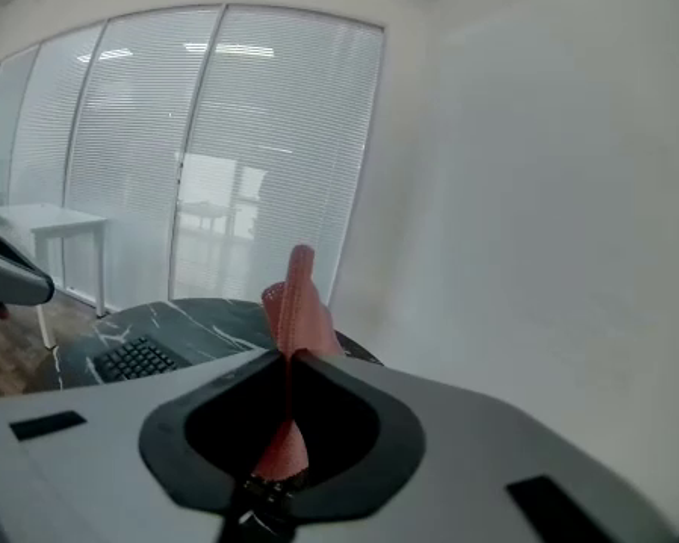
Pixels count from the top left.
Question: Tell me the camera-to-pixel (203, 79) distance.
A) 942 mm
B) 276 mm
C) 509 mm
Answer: A

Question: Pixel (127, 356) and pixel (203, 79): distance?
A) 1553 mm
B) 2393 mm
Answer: A

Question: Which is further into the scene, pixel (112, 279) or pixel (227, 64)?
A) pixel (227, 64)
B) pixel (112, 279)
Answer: B

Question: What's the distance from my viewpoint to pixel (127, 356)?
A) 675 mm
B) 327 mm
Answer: B

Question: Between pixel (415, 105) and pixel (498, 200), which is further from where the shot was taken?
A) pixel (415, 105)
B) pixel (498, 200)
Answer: A

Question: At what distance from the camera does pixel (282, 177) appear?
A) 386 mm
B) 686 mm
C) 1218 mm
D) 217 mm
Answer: C

